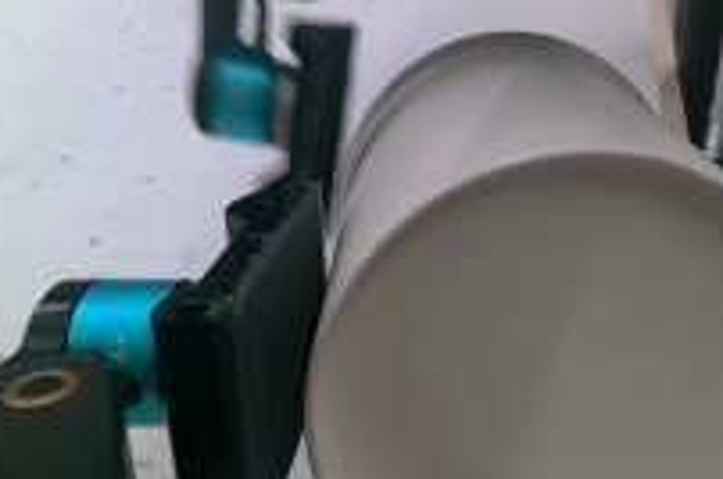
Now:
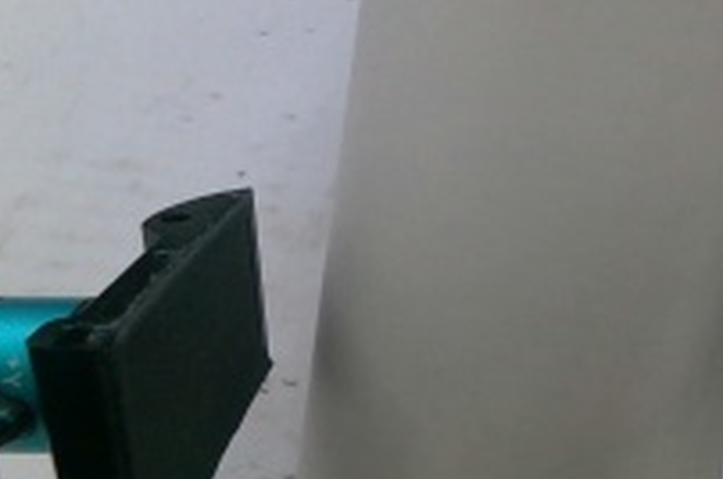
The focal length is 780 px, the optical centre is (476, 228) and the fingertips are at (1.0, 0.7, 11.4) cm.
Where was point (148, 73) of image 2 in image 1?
out of view
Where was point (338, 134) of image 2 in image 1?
[197, 196]
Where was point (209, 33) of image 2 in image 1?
[59, 92]
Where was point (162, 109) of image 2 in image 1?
[7, 174]
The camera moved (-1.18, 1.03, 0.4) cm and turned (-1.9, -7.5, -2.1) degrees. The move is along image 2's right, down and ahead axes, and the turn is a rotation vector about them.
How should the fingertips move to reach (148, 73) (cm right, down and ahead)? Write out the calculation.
Match in image 1: out of view, so can't triangulate
Depth ≈ 30.3 cm
Right of the camera = (x - centre x) · depth / focal length = (148 - 476) · 30.3 / 780 = -12.7 cm
Down from the camera = (y - centre y) · depth / focal length = (73 - 228) · 30.3 / 780 = -6.0 cm
Offset = (right, down, depth) - fingertips = (-12.7, -6.0, 30.3) - (1.0, 0.7, 11.4) = (-13.7, -6.7, 18.9) cm
Between the fingers? no
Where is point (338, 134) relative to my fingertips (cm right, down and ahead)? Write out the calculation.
Match in image 1: (197, 196)
Lens distortion: small
Without the rotation = (197, 196) rotated by (1.9, 7.5, 2.1) degrees = (309, 164)
Disparity in y = 164 - 134 = 30 px
Pixels from centre = 164 - 228 = -64 px
Depth = (focal length · move down - pixels from centre · move ahead) / disparity = (780 · 1.03 - (-64) · 0.4) / 30 = (803.4 - (-25.6)) / 30 = 829 / 30 = 27.6 cm
Right of the camera = (x - centre x) · depth / focal length = (338 - 476) · 27.6 / 780 = -4.9 cm
Down from the camera = (y - centre y) · depth / focal length = (134 - 228) · 27.6 / 780 = -3.3 cm
Offset = (right, down, depth) - fingertips = (-4.9, -3.3, 27.6) - (1.0, 0.7, 11.4) = (-5.9, -4.0, 16.2) cm
Between the fingers? no
